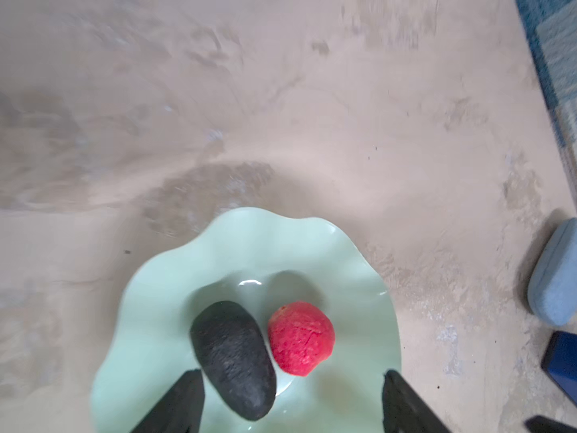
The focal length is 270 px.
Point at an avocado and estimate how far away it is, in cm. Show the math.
Pixel: (233, 358)
Edges: (210, 305), (261, 418)
Size in pixels = √((261 − 210)² + (418 − 305)²) = 124 px
Actual size ≈ 9.2 cm
Distance from the camera = focal length × actual size / size in pixels = 270 × 9.2 / 124 = 20.0 cm
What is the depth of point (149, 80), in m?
0.25
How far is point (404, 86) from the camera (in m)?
0.35
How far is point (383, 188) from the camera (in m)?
0.32
